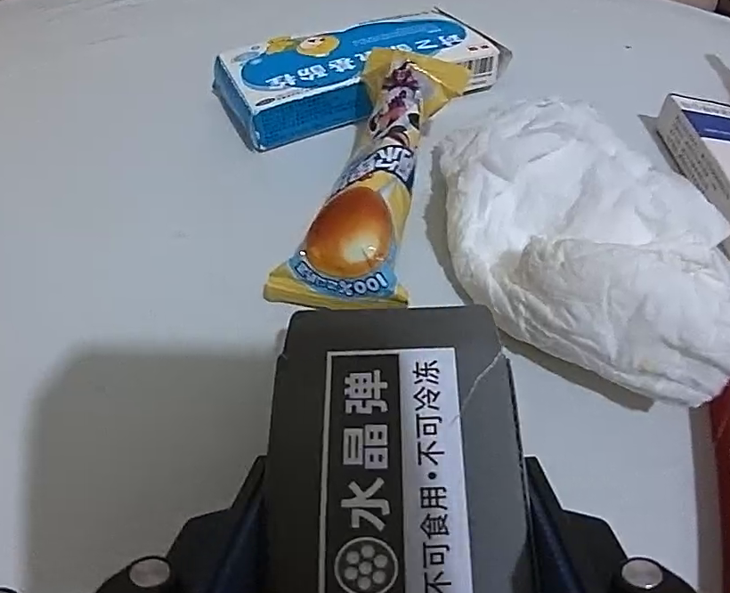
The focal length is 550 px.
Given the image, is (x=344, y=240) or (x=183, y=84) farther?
(x=183, y=84)

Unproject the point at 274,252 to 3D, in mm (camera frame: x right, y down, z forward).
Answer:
(-29, -14, 172)

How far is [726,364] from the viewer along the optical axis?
0.109 metres

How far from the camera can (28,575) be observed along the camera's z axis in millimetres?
110

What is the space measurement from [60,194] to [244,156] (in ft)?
0.256

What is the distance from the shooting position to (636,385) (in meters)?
0.123

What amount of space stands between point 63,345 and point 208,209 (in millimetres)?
68

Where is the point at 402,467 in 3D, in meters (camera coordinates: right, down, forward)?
(0.007, 0.032, 0.100)

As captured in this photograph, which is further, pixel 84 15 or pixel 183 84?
pixel 84 15

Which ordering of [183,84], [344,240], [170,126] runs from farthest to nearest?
1. [183,84]
2. [170,126]
3. [344,240]

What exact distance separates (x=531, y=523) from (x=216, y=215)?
141 mm

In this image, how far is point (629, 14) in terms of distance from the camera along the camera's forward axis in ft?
1.017

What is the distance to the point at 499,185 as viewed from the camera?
0.152 metres

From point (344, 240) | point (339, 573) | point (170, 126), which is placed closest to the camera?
point (339, 573)

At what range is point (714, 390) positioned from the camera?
0.112 meters

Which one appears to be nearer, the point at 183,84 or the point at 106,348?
the point at 106,348

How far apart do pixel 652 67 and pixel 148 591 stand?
324 mm

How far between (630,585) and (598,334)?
0.220ft

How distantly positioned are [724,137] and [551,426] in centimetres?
15.0

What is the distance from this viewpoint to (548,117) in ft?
0.543

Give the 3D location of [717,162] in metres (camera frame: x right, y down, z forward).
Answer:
(0.133, -0.054, 0.173)

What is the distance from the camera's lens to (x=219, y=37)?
272 millimetres

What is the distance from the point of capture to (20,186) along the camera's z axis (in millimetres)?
201
